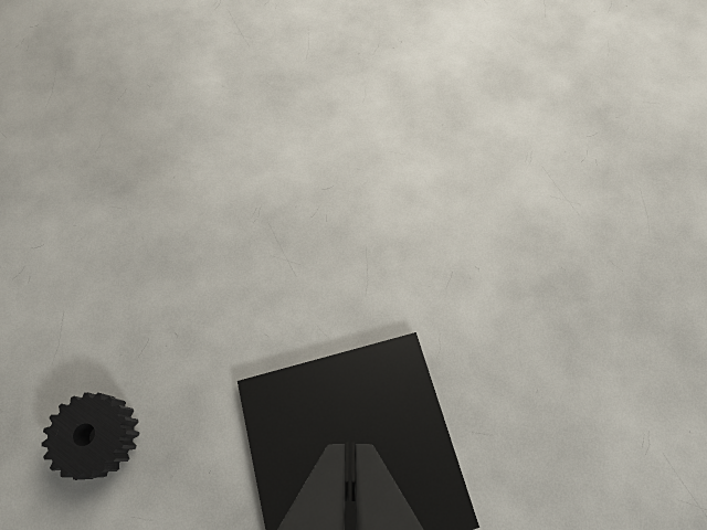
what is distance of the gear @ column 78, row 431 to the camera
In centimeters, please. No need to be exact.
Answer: 25 centimetres
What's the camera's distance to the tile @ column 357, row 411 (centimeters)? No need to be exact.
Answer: 26 centimetres
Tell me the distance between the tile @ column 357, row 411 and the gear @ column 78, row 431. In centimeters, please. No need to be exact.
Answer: 14 centimetres
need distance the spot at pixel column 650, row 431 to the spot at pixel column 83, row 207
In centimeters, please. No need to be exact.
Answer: 34 centimetres
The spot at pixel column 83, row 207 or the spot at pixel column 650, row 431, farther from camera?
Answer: the spot at pixel column 83, row 207
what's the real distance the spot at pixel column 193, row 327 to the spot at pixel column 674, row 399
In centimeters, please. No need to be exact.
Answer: 26 centimetres
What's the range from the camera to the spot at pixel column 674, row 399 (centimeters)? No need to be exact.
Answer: 27 centimetres
